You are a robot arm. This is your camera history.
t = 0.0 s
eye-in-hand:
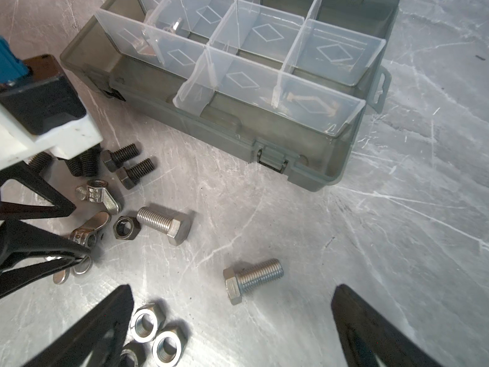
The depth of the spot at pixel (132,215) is 20.5 cm.
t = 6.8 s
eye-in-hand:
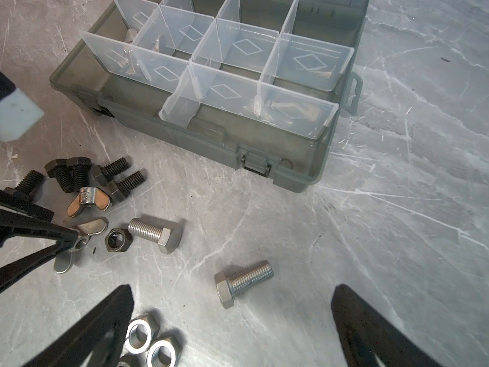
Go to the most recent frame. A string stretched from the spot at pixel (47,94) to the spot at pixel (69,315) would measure 27.0 cm.
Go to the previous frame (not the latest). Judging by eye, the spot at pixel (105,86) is 20.0 cm from the camera.
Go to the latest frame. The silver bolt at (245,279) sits 17.9 cm from the camera.
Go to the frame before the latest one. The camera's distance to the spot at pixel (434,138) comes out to 22.2 cm.
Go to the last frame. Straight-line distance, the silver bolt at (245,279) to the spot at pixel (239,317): 3.3 cm.
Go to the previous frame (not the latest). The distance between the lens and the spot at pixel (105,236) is 20.1 cm.
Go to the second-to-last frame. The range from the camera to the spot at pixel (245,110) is 23.3 cm.
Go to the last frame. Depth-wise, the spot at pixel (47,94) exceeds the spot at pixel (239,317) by 8.2 cm.
